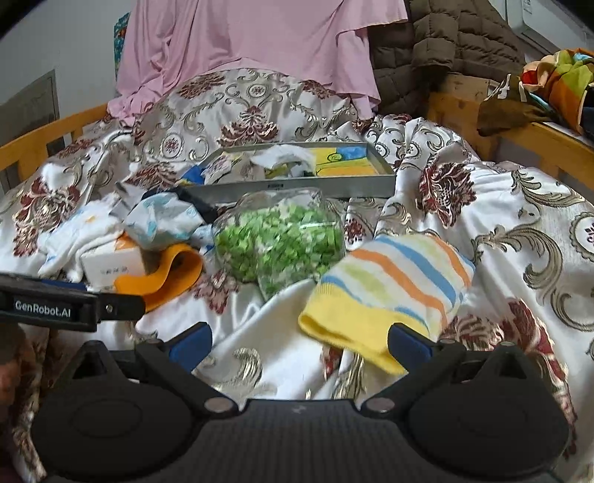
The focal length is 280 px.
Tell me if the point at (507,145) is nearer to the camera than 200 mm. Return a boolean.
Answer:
False
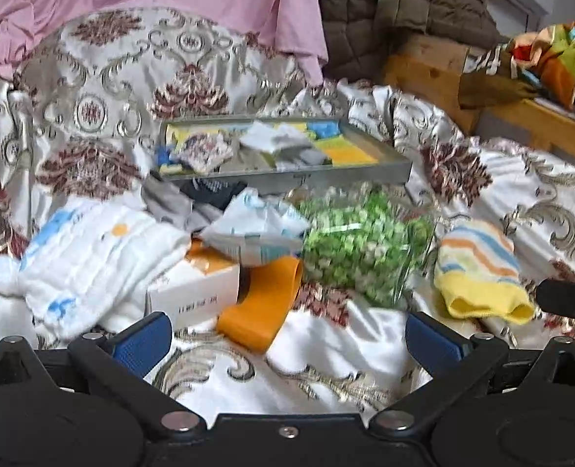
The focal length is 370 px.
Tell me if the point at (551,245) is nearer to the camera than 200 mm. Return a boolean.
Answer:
False
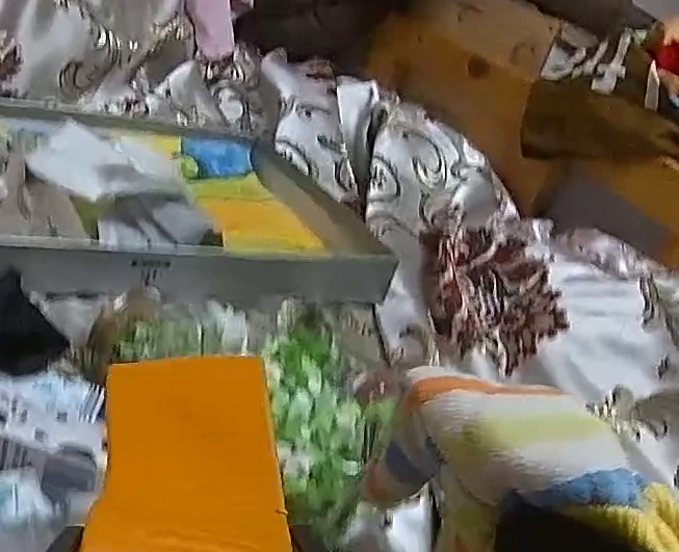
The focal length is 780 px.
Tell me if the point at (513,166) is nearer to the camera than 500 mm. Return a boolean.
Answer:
False
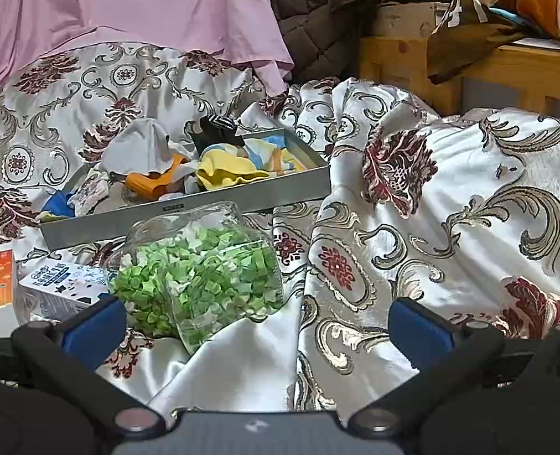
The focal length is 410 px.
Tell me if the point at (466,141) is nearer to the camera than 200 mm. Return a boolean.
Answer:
False
